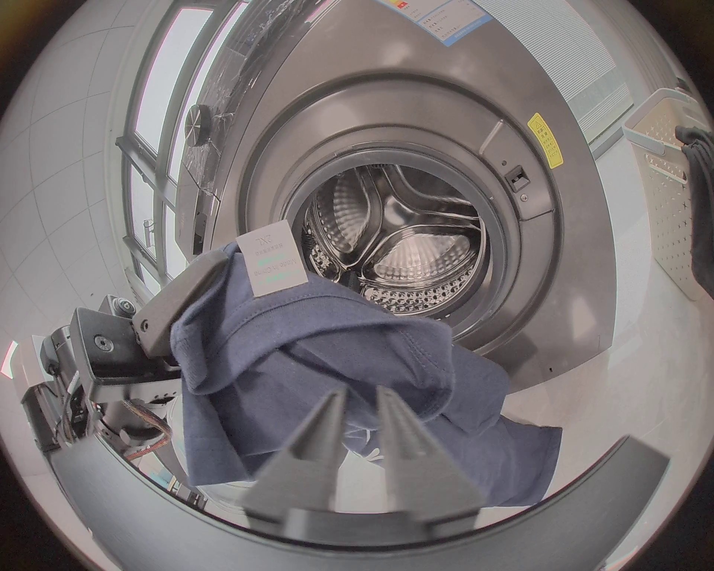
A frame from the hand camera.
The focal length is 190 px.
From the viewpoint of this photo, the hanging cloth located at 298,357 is 90 mm away.
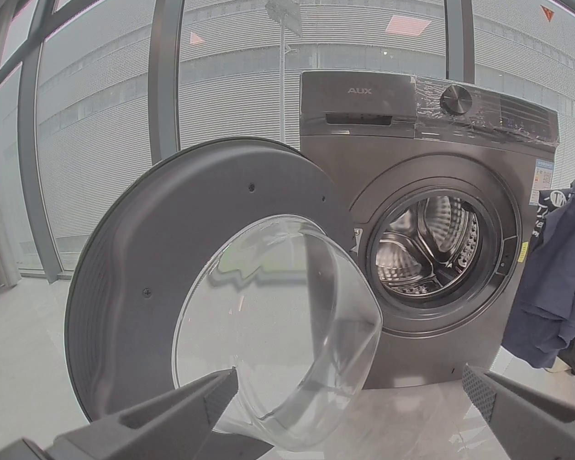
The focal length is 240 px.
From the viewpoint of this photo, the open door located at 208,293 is 210 mm away.
